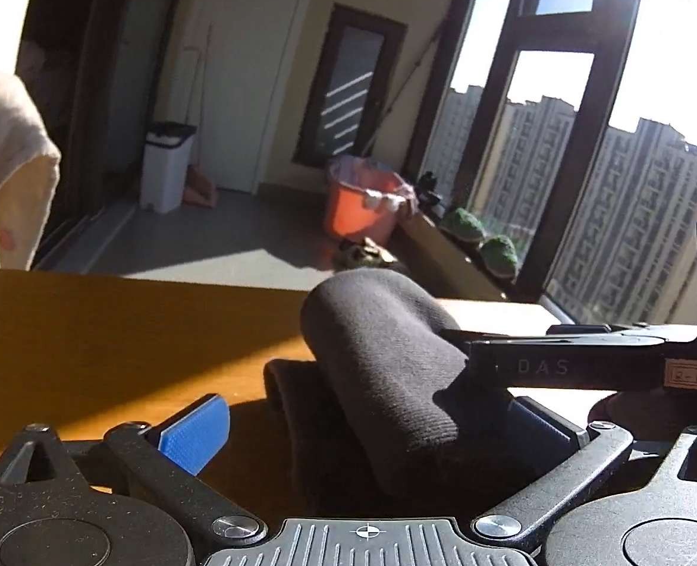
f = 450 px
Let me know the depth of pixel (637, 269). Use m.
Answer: 1.07m
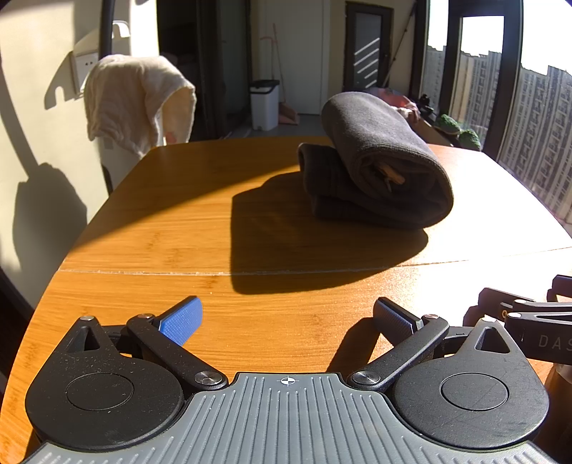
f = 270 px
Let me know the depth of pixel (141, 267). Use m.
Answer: 0.18m
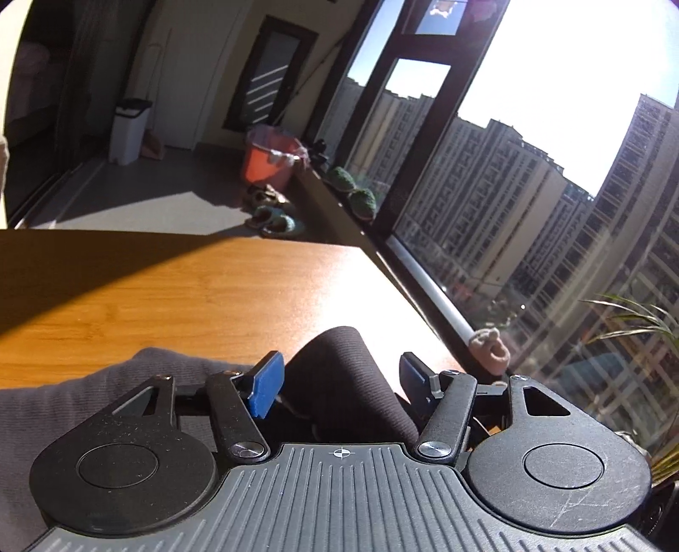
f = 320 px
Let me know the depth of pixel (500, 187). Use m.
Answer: 1.03m
